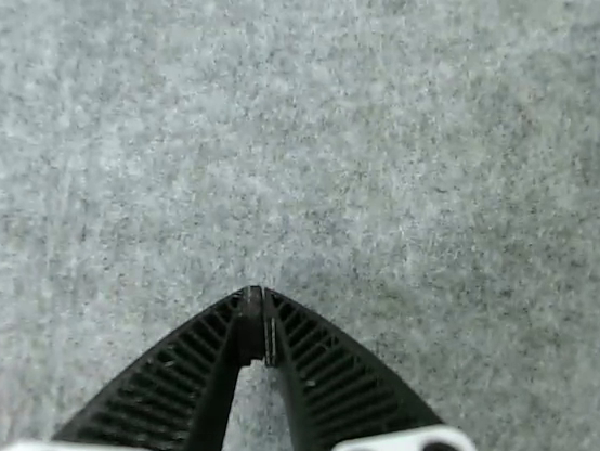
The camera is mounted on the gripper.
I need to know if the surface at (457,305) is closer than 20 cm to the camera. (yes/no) Yes
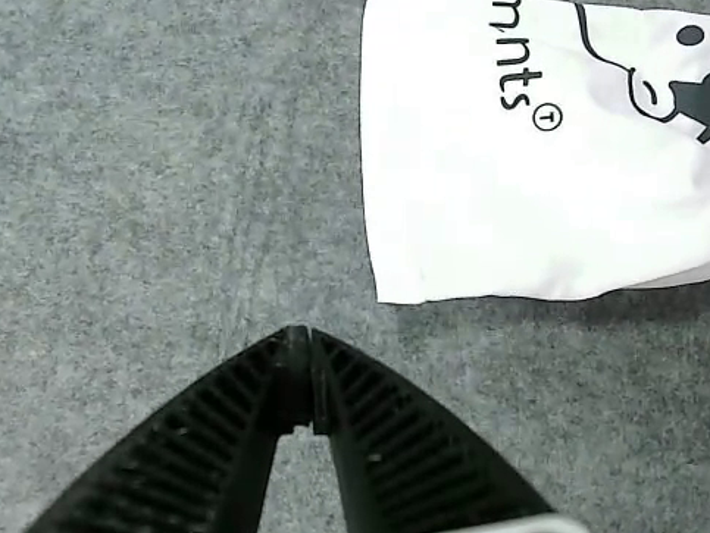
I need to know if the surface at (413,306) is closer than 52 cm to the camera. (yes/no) Yes
